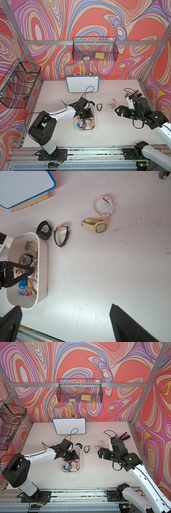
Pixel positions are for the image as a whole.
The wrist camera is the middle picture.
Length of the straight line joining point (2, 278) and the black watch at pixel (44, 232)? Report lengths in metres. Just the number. 0.191
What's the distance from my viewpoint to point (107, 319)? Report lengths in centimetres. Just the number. 28.2
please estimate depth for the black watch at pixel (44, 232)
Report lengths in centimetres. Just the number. 33.4
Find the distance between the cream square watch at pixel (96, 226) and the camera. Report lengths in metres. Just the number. 0.297
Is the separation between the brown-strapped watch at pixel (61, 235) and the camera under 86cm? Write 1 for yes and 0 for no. 1
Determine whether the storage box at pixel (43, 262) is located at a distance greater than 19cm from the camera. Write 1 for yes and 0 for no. 1
